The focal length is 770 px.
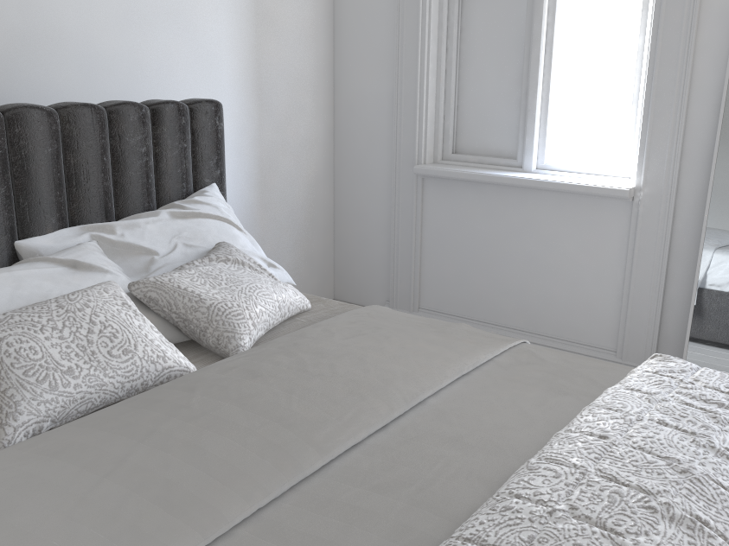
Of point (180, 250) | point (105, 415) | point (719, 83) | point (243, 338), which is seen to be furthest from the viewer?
point (719, 83)

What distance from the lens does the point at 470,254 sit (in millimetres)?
3813

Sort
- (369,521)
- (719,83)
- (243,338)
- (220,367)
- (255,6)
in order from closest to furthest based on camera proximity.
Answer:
(369,521) → (220,367) → (243,338) → (719,83) → (255,6)

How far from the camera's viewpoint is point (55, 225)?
7.80 feet

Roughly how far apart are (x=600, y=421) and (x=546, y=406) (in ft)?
0.64

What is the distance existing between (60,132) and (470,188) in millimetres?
1990

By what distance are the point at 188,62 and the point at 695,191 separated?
2192 millimetres

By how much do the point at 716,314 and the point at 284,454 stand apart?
2.26 metres

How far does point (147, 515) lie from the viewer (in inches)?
49.7

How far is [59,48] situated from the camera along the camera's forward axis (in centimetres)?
284

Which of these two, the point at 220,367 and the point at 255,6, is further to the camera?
the point at 255,6

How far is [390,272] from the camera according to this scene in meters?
4.10

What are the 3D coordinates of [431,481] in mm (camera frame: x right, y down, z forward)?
(125, 386, 1406)

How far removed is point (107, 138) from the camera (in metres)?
2.49

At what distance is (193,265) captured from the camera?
228 centimetres

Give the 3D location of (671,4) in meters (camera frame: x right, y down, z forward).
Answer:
(1.21, -1.06, 3.01)

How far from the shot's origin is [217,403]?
1.60 metres

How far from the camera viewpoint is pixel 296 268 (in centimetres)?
410

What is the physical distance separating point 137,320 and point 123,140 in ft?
2.79

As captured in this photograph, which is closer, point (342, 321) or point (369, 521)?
point (369, 521)

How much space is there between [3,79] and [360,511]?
2.14 meters

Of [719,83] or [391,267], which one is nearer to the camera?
[719,83]

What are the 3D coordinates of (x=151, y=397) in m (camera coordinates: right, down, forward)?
(-0.46, 0.27, 1.67)
